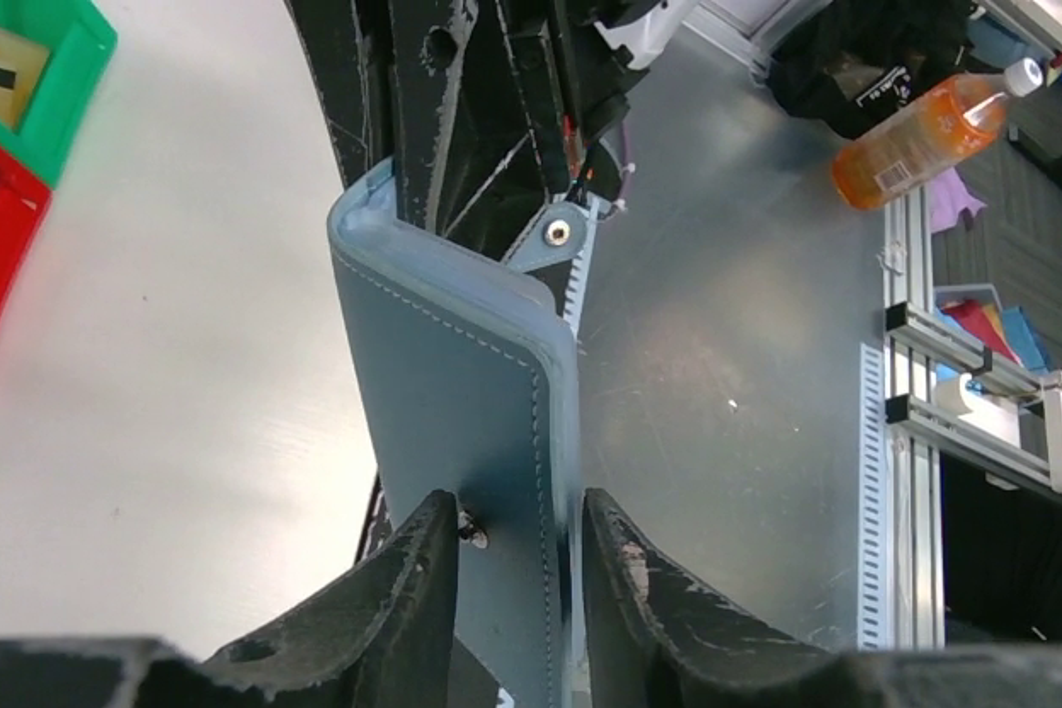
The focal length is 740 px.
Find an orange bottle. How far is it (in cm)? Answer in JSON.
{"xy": [938, 131], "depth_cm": 73.1}
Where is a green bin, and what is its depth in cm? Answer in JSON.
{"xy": [72, 41], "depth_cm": 43.9}
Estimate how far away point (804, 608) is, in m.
0.651
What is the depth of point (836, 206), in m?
0.833
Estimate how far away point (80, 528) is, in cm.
41.2
